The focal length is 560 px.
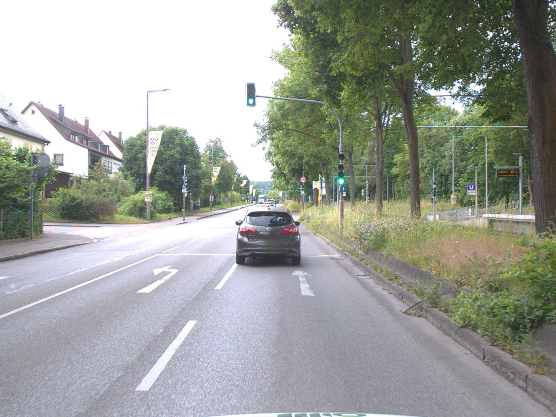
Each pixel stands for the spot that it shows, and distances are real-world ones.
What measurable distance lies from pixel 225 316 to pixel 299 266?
7.14m

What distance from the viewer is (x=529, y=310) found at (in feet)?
18.5

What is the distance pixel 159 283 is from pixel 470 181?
57800mm

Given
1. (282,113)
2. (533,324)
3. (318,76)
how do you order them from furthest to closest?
(282,113) > (318,76) > (533,324)

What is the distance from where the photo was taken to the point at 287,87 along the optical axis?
3199 centimetres

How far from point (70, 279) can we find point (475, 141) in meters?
55.6

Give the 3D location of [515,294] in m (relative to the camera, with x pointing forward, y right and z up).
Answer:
(6.58, 2.82, -0.97)

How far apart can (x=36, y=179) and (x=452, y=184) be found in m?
46.7

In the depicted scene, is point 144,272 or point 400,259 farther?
point 144,272

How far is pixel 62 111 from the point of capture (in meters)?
69.4

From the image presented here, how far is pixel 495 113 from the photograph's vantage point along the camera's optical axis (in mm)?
14173

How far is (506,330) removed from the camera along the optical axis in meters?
5.71

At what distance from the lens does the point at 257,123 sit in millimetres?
34632

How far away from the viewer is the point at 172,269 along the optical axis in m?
14.1

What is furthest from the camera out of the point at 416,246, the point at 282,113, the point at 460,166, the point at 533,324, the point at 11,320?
the point at 460,166

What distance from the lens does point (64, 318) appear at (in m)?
7.89

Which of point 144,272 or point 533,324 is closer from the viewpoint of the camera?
point 533,324

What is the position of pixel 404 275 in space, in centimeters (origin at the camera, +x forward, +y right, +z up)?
(1154, 262, -131)

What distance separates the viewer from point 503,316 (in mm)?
5892

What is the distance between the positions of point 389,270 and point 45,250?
1419cm

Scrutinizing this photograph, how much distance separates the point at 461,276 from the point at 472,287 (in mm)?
246

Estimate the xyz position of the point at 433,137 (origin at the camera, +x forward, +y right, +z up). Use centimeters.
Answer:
(6917, 1934, 841)

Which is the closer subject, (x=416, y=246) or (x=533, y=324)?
(x=533, y=324)
